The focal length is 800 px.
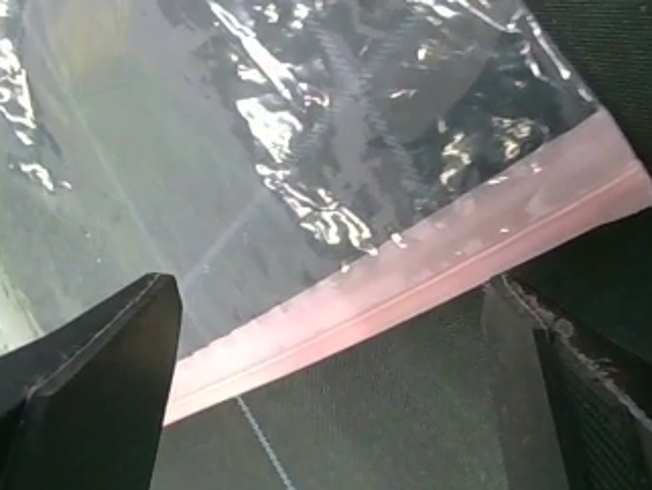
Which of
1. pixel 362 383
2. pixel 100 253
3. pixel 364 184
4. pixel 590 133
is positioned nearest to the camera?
pixel 590 133

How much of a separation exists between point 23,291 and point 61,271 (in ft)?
0.112

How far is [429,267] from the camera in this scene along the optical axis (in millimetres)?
165

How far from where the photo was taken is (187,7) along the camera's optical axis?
0.650 feet

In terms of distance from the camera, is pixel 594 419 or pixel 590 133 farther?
pixel 590 133

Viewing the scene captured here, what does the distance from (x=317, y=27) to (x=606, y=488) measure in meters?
0.117

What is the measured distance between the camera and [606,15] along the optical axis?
125 mm

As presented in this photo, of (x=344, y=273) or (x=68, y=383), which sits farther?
(x=344, y=273)

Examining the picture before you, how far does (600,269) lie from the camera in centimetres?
14.0

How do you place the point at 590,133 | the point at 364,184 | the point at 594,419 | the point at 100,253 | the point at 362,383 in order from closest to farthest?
the point at 594,419, the point at 590,133, the point at 364,184, the point at 362,383, the point at 100,253

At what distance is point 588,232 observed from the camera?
139mm

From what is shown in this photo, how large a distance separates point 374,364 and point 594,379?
0.103 meters

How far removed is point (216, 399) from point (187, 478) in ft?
0.166

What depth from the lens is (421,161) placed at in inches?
6.31

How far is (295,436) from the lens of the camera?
0.223 metres

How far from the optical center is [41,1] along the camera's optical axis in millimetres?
251

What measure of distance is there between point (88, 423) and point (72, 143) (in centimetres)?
18.2

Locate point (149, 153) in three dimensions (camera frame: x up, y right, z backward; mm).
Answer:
(27, -52, -234)

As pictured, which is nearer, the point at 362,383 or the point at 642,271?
the point at 642,271

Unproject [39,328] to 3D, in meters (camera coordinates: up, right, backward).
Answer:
(-0.033, -0.114, -0.320)

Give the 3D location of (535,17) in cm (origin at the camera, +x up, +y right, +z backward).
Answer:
(3.9, 3.6, -13.4)

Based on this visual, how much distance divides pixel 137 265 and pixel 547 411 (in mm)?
179

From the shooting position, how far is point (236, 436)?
245 millimetres
